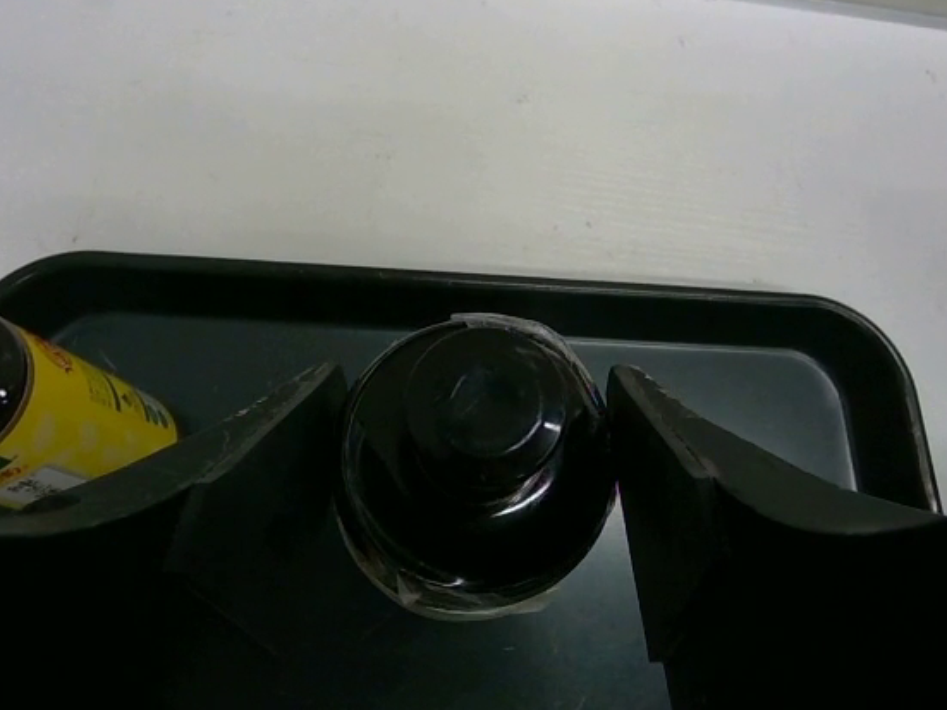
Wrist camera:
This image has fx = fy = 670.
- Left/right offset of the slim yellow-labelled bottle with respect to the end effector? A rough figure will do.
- 4 inches to the left
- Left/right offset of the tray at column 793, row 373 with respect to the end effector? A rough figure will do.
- 5 inches to the right
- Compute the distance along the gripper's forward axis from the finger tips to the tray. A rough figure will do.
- 3 inches
